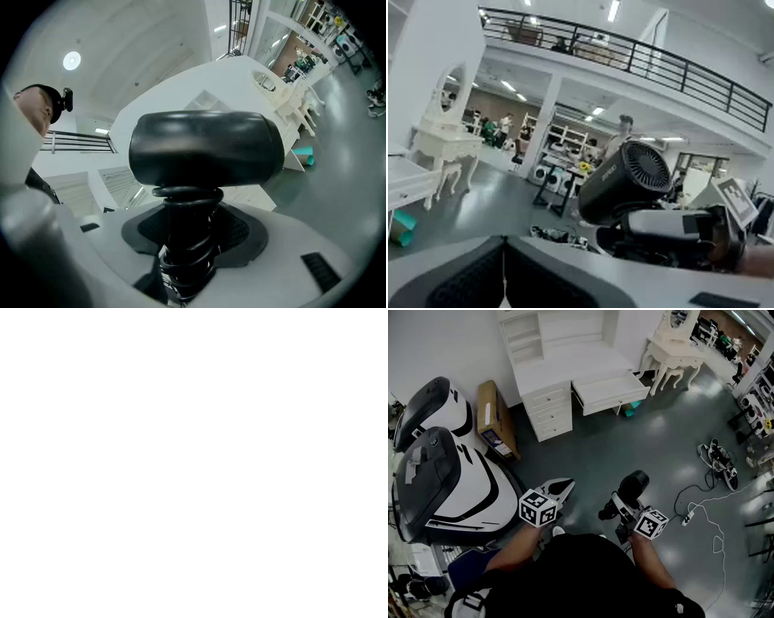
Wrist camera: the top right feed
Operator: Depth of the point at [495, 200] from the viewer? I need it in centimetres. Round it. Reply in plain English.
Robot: Looking through the camera, the point at [495, 200] is about 264 cm away.
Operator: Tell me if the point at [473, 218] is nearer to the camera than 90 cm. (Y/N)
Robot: N
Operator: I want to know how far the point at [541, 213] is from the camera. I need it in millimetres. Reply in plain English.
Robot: From where the picture was taken, the point at [541, 213] is about 2931 mm away.
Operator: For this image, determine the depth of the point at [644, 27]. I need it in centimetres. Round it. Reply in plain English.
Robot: In camera coordinates, the point at [644, 27] has a depth of 575 cm.
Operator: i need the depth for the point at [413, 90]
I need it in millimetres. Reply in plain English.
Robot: Seen from the camera, the point at [413, 90] lies at a depth of 1375 mm.
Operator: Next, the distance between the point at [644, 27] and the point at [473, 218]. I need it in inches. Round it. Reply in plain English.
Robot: The point at [644, 27] and the point at [473, 218] are 257 in apart.
